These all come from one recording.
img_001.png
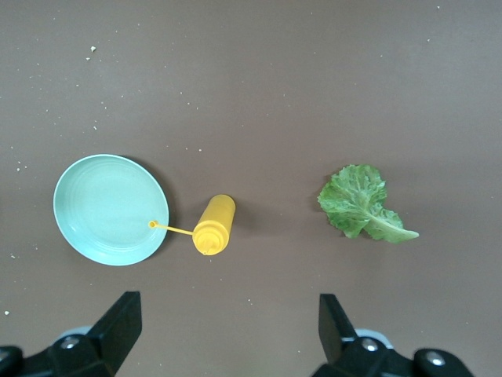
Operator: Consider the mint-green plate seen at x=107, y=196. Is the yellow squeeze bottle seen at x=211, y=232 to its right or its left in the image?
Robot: right
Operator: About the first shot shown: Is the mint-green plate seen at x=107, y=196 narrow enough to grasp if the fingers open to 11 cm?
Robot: no
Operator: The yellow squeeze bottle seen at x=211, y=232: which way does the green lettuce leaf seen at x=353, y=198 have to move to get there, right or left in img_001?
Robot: left
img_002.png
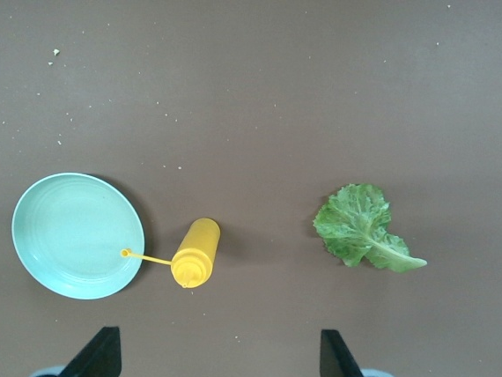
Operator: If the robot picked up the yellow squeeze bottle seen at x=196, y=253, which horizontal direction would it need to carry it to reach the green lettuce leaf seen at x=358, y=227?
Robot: right
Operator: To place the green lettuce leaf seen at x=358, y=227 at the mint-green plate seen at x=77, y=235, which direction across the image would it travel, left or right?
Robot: left
